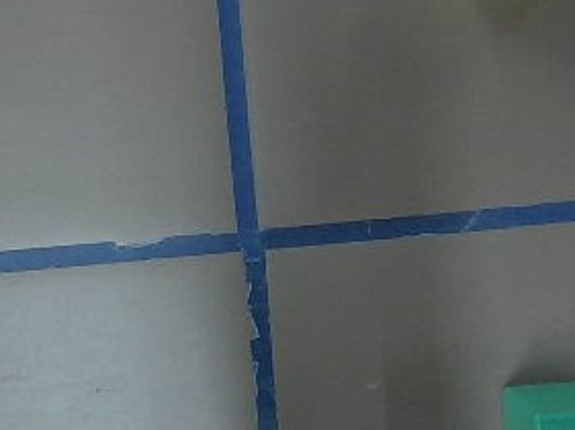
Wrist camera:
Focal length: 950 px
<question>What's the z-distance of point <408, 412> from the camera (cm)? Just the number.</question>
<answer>45</answer>
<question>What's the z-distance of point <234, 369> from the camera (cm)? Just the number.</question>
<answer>45</answer>
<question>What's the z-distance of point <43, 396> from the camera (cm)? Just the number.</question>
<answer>44</answer>
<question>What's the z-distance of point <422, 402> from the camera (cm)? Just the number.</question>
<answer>45</answer>
